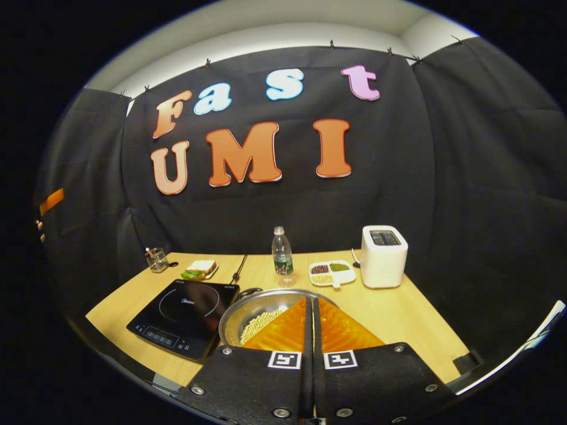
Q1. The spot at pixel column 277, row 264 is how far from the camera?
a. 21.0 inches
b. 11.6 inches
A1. a.

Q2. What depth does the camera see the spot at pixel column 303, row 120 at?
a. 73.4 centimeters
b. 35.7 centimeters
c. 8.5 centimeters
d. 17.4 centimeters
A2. a.

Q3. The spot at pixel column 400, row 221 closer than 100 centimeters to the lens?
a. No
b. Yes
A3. b.

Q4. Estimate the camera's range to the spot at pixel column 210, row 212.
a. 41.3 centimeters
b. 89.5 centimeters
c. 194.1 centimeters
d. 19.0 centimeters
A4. b.

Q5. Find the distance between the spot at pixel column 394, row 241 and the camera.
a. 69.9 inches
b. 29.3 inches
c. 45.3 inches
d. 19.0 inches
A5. d.

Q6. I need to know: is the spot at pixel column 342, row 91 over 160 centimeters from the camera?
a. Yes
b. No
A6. b.

